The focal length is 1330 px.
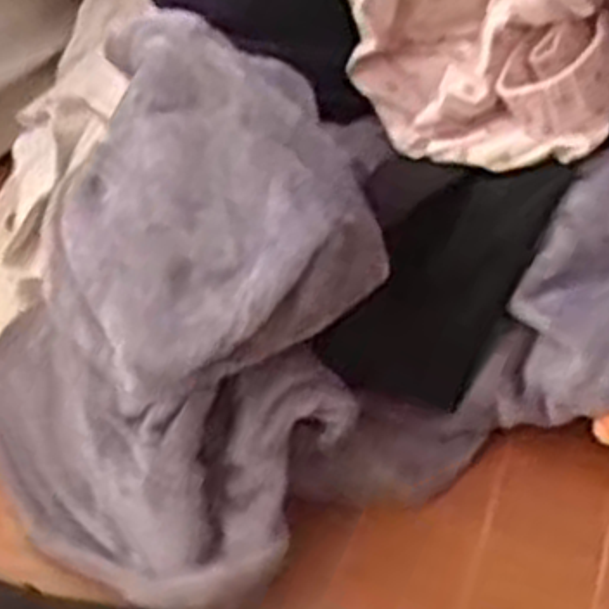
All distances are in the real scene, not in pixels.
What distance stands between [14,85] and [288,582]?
0.494m

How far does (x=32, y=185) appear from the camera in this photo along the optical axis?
3.065 feet

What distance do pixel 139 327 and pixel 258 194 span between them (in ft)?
0.303

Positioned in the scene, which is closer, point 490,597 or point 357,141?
point 490,597

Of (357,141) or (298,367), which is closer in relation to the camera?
(298,367)

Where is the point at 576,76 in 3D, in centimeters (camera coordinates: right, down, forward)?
(15.3, -12.7, 72.8)

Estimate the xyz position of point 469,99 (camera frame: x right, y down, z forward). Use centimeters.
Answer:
(9.6, -11.9, 76.2)

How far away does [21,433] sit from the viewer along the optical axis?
831 millimetres

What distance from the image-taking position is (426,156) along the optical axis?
0.779m

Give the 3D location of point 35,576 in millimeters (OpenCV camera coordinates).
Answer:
(-148, 149, 784)

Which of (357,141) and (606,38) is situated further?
(357,141)

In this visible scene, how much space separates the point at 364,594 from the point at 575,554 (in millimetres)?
122

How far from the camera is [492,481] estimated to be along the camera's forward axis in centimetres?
77.8

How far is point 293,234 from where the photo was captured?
0.683 m

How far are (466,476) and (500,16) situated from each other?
267mm

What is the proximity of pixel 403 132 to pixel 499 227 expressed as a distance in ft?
0.266

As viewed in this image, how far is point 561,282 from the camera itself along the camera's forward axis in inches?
29.14

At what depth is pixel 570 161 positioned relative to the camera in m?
0.751

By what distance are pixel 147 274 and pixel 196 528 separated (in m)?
0.140

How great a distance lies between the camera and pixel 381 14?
76.0cm

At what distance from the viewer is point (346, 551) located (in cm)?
74.8
